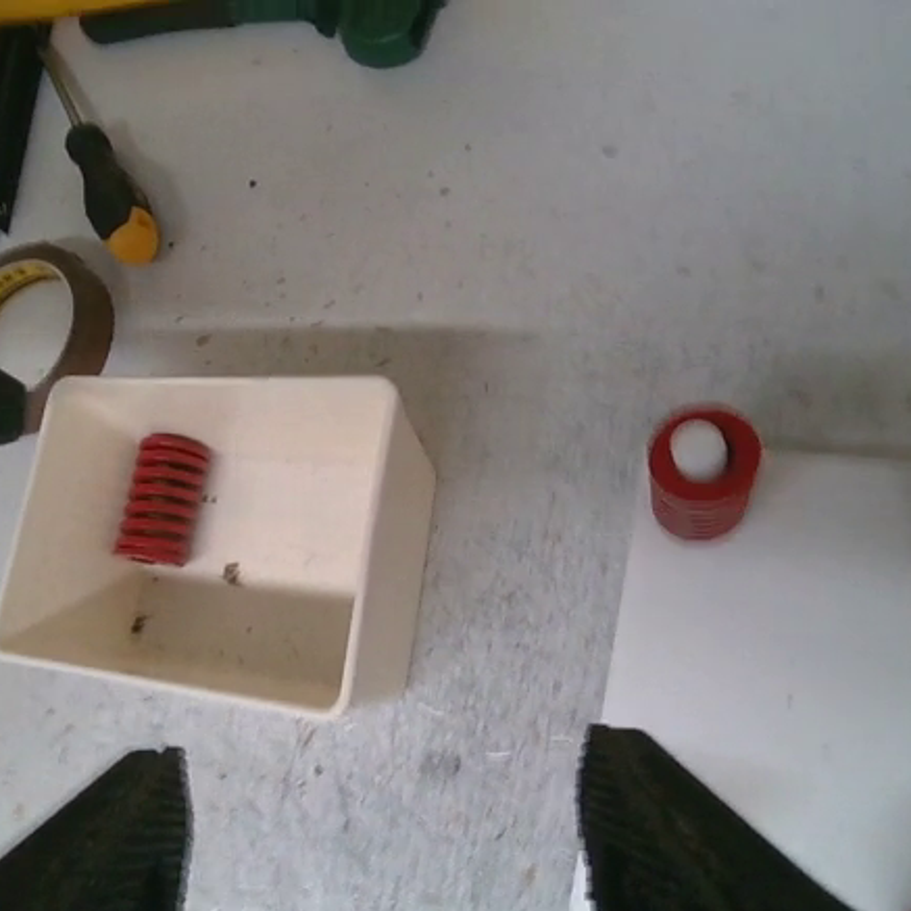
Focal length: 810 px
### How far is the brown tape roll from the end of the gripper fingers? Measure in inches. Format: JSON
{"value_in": 15.4}

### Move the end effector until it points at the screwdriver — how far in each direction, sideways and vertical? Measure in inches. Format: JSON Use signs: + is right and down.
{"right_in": -4.8, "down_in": -0.7}

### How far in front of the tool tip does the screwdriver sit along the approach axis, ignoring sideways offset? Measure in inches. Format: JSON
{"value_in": 13.1}

